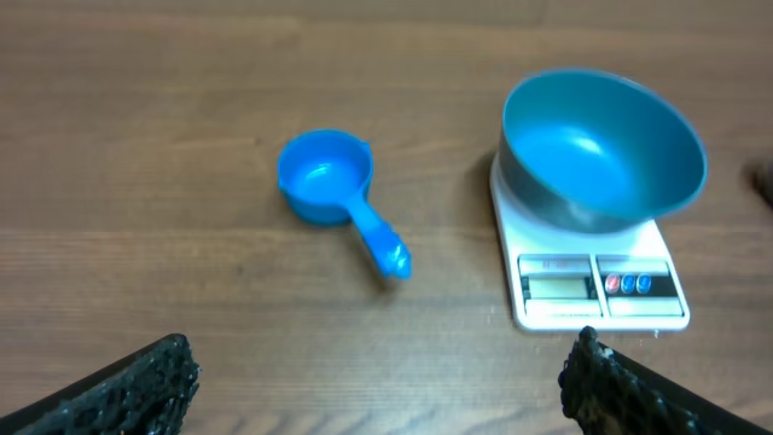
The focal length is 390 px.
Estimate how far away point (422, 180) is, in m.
0.421
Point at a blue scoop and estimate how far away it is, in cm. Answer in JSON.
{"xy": [326, 158], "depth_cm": 40.7}
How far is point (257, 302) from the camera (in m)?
0.336
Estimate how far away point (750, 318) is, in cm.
35.5
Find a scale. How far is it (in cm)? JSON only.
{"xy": [588, 279], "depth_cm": 34.6}
